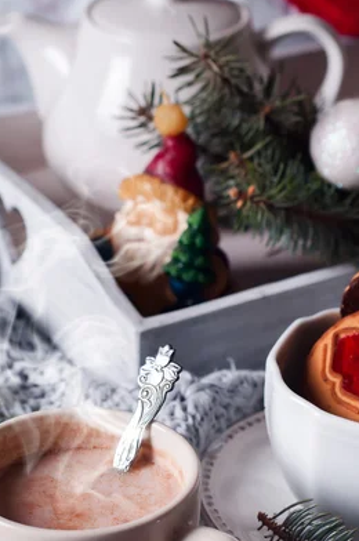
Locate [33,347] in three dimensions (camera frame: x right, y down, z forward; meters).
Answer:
(-0.12, 0.06, 0.86)

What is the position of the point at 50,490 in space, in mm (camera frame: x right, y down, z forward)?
(-70, 119, 553)

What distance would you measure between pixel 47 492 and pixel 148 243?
0.31 m

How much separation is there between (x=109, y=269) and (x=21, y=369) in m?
0.10

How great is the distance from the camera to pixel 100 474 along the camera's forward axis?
566mm

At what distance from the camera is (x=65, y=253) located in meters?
0.81

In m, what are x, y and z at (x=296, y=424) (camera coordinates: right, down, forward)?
(0.07, 0.09, 0.59)

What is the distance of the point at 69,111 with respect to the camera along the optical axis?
0.99m

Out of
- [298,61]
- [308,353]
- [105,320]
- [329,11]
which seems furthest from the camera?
[329,11]

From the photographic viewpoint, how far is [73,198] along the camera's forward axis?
1.01 m

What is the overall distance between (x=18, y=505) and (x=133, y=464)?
0.23ft

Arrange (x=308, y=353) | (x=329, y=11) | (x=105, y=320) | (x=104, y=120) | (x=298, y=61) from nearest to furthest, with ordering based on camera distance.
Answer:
(x=308, y=353)
(x=105, y=320)
(x=104, y=120)
(x=298, y=61)
(x=329, y=11)

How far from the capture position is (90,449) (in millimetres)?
583

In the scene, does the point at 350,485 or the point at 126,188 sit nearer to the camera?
the point at 350,485

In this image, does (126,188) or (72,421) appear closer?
(72,421)

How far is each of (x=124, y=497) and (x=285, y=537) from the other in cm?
10

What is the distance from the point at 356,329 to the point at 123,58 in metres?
0.43

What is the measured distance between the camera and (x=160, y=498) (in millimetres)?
548

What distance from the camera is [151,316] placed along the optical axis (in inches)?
31.0

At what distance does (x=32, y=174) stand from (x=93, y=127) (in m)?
0.15

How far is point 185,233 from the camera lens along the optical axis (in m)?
0.80

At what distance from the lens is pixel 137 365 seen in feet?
2.44
